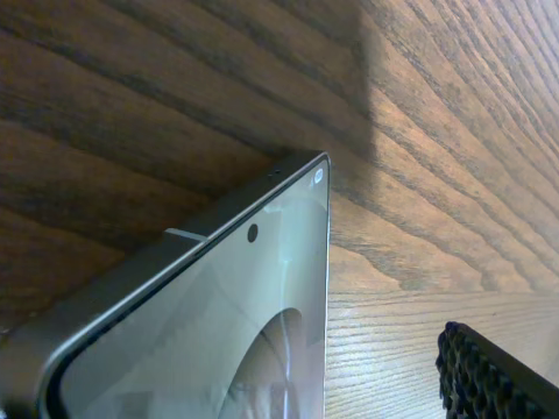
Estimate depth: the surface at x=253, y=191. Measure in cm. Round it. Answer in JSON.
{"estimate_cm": 9}
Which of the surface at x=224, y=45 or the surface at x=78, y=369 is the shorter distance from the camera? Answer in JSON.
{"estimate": "surface at x=78, y=369"}
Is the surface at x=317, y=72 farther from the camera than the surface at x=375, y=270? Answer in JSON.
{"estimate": false}
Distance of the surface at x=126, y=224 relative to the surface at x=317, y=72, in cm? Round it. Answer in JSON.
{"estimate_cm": 6}
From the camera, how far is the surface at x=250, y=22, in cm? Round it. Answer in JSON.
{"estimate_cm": 8}
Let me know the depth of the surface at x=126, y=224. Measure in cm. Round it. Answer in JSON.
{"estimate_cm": 8}
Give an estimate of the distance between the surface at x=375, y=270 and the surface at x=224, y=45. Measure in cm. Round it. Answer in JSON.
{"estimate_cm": 10}
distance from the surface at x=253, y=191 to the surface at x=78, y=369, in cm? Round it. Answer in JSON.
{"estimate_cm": 5}
